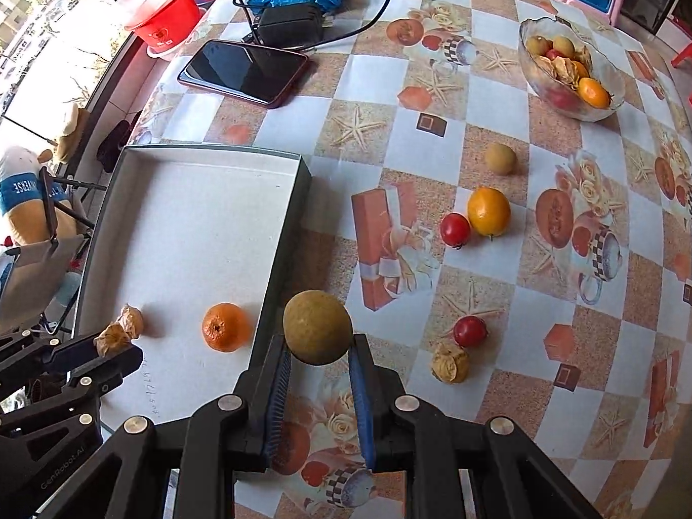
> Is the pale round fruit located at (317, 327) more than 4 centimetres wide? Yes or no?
no
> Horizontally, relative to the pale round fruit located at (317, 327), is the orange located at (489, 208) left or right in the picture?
right
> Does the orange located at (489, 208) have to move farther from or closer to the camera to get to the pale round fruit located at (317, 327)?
closer
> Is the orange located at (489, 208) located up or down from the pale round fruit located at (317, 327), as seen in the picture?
up
